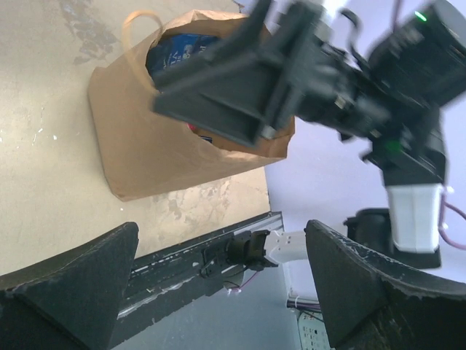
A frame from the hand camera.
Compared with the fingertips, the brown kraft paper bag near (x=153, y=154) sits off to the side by 0.106 m left.
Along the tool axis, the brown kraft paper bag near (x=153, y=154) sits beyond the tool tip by 0.206 m.
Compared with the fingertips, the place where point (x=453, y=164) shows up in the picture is higher.
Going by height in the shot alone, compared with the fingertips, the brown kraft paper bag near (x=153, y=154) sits higher.
